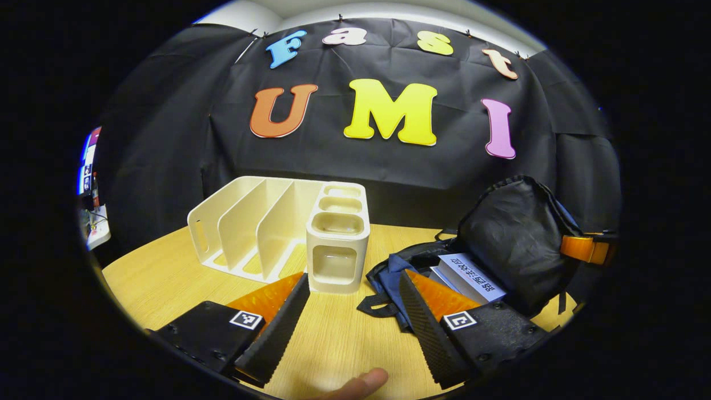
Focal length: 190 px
Question: Camera distance of the empty bookshelf @ 276,228?
Answer: From the viewpoint of this photo, the empty bookshelf @ 276,228 is 0.345 m away.

Question: What's the camera's distance to point 445,268?
Answer: The distance from the camera to point 445,268 is 0.296 m.

Question: Let me check the distance from point 280,107 to the empty bookshelf @ 276,228.
Answer: The direct distance between point 280,107 and the empty bookshelf @ 276,228 works out to 0.600 m.

Question: Looking at this photo, what's the depth of point 401,211?
Answer: From the viewpoint of this photo, point 401,211 is 0.668 m away.

Question: distance camera point 381,190
Answer: The camera sees point 381,190 at a depth of 0.648 m.

Question: What is the depth value of point 280,107?
Answer: The camera is separated from point 280,107 by 0.625 m.

Question: Looking at this photo, what's the depth of point 356,125?
Answer: The z-distance from the camera to point 356,125 is 0.624 m.

